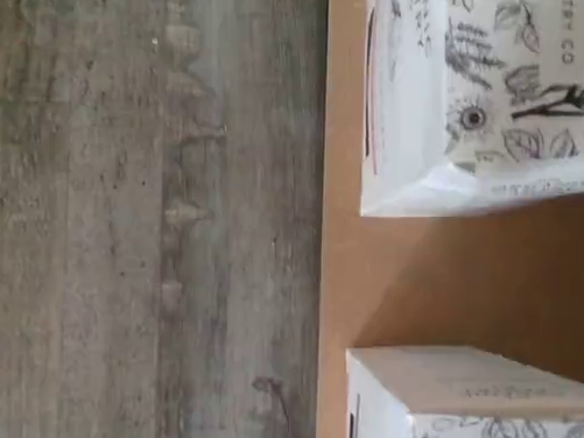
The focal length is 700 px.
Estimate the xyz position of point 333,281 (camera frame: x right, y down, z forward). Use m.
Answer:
(0.022, 0.032, 0.364)

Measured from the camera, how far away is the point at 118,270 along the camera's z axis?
0.43 meters

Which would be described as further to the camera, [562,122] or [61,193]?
[61,193]

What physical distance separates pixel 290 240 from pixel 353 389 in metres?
0.14

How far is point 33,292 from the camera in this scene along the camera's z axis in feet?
1.39

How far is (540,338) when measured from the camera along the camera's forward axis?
36.1 centimetres

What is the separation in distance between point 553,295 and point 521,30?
8.40 inches

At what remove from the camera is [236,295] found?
0.43 metres

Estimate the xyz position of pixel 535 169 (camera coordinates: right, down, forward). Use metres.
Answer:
(0.065, -0.013, 0.185)

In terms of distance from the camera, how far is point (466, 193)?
0.723ft

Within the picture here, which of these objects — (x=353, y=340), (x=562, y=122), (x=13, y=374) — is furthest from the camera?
(x=13, y=374)

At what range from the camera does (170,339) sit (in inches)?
16.76

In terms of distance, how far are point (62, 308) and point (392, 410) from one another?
27.3 centimetres

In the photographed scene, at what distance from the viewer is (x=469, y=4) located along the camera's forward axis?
0.19m

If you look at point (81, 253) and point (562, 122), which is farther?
point (81, 253)

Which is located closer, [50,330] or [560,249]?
[560,249]

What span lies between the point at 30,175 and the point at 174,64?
10.8 cm

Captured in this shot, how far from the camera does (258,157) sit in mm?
437

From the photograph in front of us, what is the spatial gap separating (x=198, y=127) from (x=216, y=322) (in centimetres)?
11.9

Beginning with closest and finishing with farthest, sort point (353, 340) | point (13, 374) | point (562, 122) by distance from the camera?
point (562, 122) < point (353, 340) < point (13, 374)

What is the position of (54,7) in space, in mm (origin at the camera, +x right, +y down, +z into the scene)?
(-143, -127, 437)

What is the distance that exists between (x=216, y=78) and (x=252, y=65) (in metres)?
0.02

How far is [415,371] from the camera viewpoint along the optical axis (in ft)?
0.84
